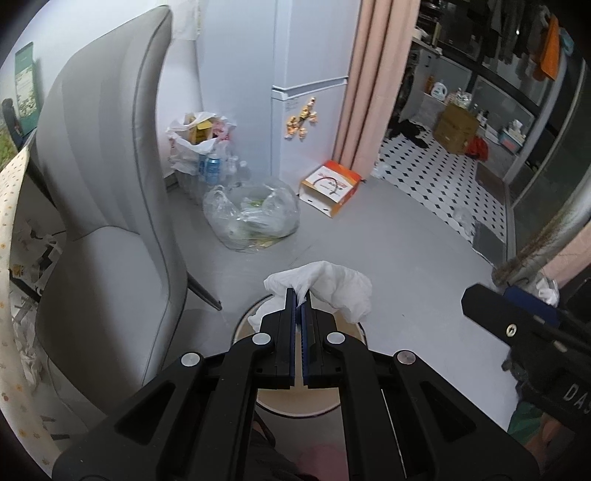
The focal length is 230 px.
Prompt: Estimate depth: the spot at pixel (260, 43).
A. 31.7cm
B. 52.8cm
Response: B

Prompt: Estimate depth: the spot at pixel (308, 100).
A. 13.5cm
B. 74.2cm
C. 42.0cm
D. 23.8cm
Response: B

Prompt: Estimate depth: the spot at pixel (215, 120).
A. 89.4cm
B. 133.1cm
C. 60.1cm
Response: A

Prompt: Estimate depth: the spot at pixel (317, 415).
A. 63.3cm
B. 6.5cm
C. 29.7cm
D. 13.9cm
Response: C

